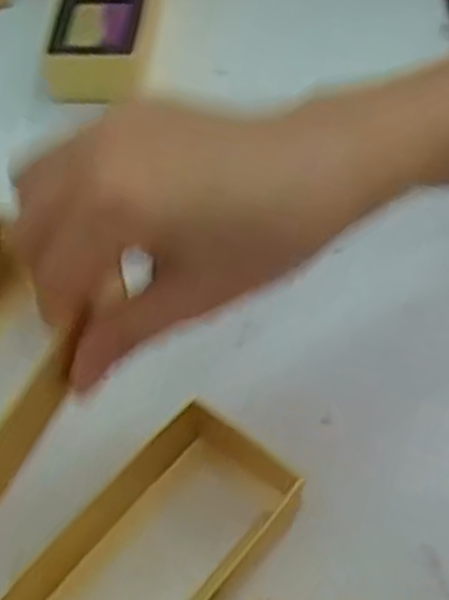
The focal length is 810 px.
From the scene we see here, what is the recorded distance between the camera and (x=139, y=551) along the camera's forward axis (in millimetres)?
312

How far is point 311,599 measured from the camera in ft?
0.991

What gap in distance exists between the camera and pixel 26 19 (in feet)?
1.683

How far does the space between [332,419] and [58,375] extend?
13.9 centimetres

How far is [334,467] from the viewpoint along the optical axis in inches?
13.15

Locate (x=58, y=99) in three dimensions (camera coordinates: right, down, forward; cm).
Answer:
(-9.6, -11.5, 46.7)

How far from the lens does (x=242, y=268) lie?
0.242m

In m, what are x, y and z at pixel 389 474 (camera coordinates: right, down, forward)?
(0.067, 0.071, 0.332)

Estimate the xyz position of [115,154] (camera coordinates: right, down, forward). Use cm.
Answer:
(-3.0, -3.9, 22.1)

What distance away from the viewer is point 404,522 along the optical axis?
319mm

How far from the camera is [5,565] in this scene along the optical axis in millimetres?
313

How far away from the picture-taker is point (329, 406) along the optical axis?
0.350m

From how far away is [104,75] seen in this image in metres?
0.450
